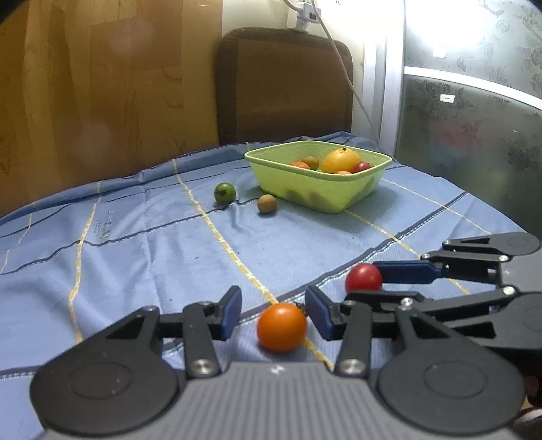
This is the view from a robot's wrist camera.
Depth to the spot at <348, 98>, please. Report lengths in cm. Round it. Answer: 60 centimeters.
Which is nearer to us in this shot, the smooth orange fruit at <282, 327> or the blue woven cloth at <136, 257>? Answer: The smooth orange fruit.
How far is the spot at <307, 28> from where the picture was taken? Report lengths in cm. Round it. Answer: 44 centimeters.
